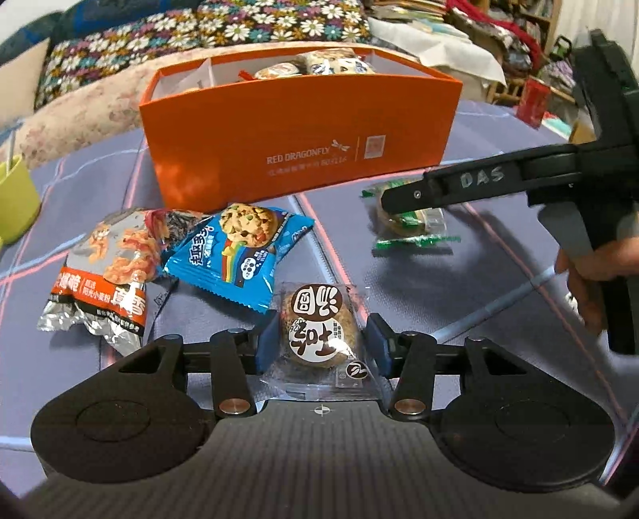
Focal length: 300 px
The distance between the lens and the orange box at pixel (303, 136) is 8.6 inches.
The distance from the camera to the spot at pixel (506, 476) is 1.4 inches.
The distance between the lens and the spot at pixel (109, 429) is 1.6 inches.
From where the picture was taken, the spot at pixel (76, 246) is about 5.6 inches away.
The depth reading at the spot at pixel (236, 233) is 7.1 inches.
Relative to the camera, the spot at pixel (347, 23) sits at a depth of 40.5 inches.
